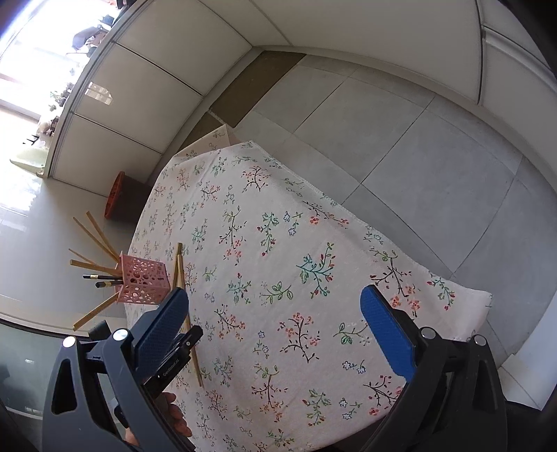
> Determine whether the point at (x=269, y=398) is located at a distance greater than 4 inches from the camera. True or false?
true
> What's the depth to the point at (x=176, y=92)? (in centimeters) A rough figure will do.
87 centimeters
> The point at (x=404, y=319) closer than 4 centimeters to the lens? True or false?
false
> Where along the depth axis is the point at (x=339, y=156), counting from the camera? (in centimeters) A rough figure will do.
53 centimeters
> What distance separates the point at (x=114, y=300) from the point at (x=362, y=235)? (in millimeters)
431 millimeters
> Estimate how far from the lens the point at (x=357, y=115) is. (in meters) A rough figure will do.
0.52 meters
